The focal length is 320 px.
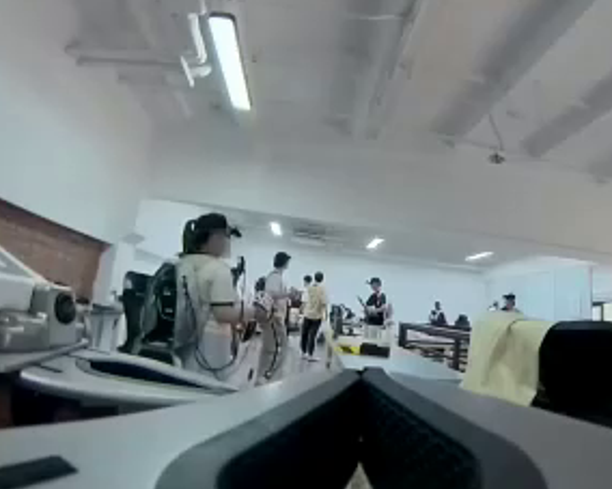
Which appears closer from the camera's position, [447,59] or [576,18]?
[576,18]

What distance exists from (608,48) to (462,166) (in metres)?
2.359

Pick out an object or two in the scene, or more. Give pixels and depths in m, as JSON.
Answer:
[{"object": "garment", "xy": [503, 358], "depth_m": 0.418}]

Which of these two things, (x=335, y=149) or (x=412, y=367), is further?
(x=335, y=149)

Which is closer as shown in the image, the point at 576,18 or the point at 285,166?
the point at 576,18

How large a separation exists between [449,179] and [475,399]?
448.2 cm

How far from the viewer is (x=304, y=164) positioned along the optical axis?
168.00 inches

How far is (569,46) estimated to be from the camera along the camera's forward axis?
6.688ft

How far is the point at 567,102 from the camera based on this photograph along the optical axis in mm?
2711

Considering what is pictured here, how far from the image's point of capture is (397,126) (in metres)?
3.906

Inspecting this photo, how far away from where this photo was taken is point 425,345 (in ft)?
11.243

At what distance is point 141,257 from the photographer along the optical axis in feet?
15.049

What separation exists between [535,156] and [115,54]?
522.8 centimetres

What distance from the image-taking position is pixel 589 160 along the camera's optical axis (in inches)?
136.79

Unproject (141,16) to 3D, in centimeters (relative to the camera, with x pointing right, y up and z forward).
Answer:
(-150.2, 189.8, 234.5)

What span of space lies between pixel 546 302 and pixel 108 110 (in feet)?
23.106

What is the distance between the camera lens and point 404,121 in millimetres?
3771

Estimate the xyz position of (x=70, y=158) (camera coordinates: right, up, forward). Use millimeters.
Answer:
(-2608, 869, 3210)
